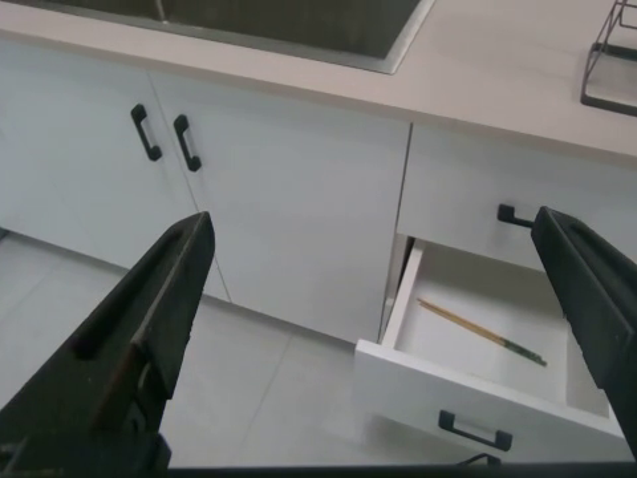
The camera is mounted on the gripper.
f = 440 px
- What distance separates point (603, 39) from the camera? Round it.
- Around 25 inches.
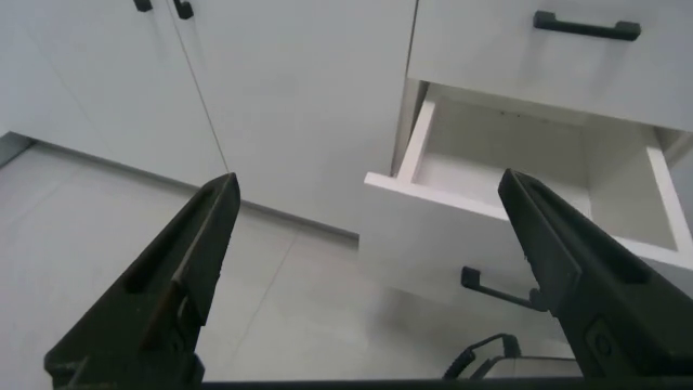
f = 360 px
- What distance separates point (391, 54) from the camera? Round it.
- Around 20 inches.
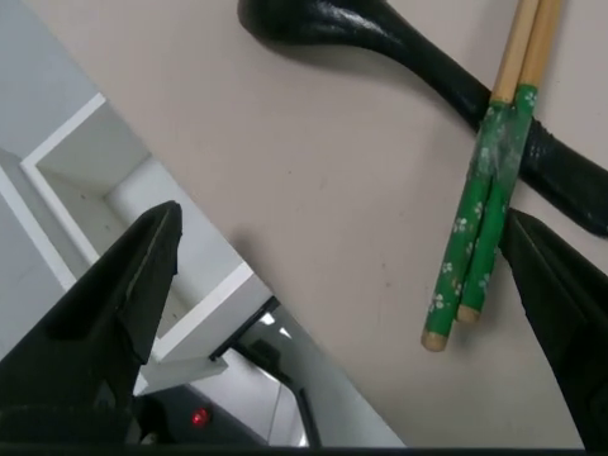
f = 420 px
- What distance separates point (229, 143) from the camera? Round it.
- Around 7 inches.
